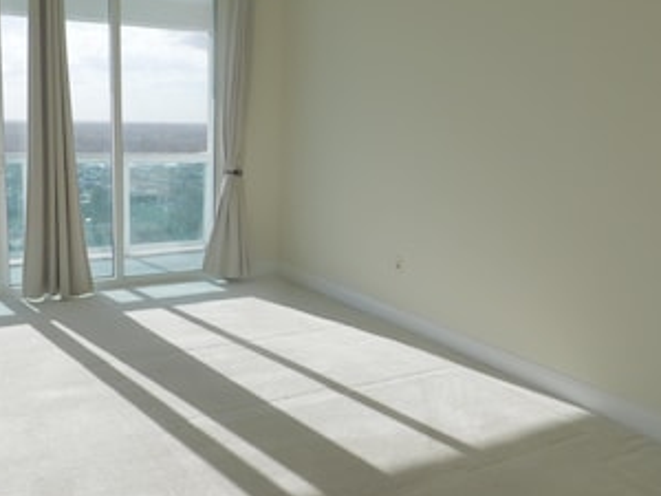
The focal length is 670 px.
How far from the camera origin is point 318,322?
4584 millimetres

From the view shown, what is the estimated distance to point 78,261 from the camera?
482cm

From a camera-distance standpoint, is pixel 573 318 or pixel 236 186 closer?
pixel 573 318

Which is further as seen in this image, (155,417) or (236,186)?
(236,186)

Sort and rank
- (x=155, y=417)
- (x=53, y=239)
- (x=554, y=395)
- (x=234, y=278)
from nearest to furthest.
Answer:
1. (x=155, y=417)
2. (x=554, y=395)
3. (x=53, y=239)
4. (x=234, y=278)

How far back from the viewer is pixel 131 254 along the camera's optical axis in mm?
5419

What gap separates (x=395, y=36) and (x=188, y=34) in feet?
5.94

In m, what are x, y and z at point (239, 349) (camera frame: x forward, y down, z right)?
(3.97, 0.60, -0.55)

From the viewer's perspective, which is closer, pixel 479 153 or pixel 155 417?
pixel 155 417

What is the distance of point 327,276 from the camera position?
5.36m

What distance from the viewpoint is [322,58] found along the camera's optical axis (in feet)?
16.9

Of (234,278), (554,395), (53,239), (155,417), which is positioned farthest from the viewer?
(234,278)

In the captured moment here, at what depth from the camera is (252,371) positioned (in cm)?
364

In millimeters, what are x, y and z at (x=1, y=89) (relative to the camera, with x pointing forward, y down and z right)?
(4493, -1117, -2321)

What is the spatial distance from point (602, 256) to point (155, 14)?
3.66 m

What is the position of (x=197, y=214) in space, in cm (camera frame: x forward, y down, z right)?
(575, -29, -117)

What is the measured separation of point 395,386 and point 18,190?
123 inches

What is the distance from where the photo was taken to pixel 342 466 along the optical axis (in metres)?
2.71

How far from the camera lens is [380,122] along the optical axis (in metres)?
4.65

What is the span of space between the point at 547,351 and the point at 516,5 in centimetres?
180

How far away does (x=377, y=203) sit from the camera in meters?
4.75

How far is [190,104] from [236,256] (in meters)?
1.31

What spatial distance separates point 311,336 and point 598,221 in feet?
5.91
